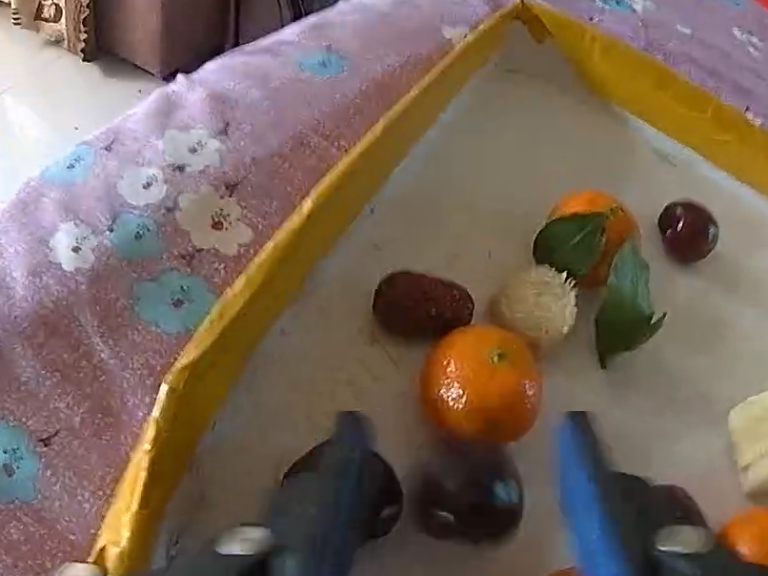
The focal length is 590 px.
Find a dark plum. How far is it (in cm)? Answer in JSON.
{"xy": [688, 229], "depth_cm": 24.3}
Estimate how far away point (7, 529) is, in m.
0.104
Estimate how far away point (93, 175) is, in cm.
17.7
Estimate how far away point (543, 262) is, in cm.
20.8
